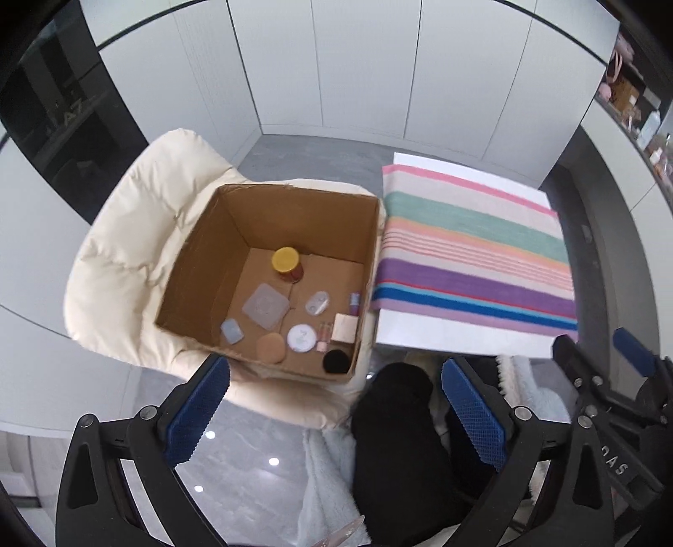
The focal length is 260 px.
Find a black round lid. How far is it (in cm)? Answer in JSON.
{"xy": [336, 360], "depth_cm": 48.5}
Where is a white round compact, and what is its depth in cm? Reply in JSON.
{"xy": [302, 336], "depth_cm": 49.9}
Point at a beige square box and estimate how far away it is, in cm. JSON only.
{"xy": [345, 328], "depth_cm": 46.8}
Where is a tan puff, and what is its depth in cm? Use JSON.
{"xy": [270, 348], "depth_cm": 49.4}
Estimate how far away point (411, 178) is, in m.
0.626
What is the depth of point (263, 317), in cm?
50.6
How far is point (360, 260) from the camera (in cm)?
56.7
